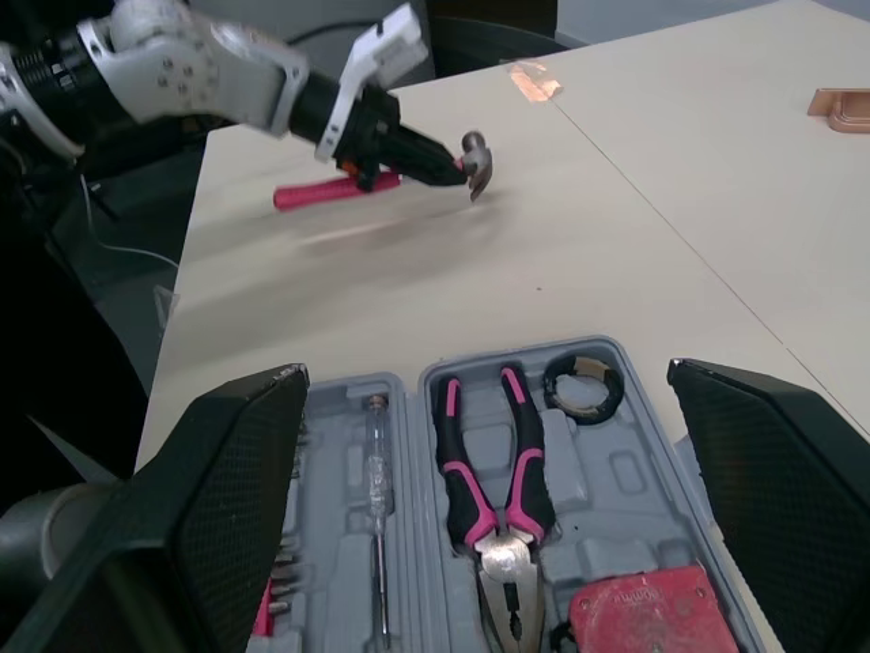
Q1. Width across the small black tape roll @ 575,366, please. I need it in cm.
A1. It's about 4.3 cm across.

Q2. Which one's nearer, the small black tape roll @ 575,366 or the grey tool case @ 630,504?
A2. The grey tool case is closer.

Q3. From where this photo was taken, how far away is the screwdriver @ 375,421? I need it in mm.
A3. That's 306 mm.

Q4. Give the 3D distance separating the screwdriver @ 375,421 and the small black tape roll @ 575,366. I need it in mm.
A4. Around 119 mm.

